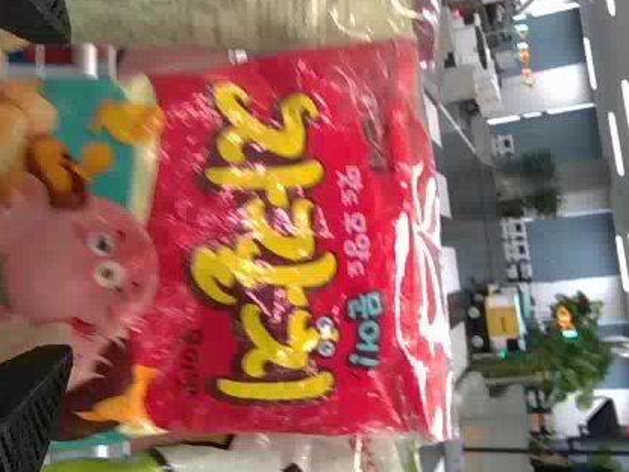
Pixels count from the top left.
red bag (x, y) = 255,240
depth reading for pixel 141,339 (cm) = 22.2
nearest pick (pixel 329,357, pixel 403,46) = pixel 329,357
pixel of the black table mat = Not visible.
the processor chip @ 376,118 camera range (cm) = No processor chip in this image.
